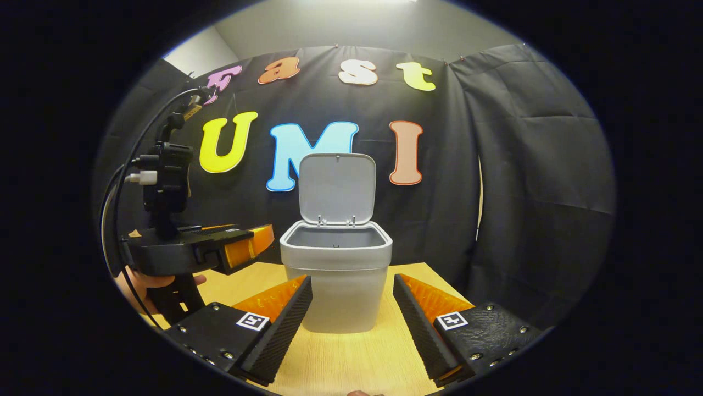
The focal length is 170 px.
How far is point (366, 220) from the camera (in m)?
0.461
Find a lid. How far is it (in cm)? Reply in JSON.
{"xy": [335, 174], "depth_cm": 41.7}
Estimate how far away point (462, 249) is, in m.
0.692
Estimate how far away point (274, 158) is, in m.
0.590
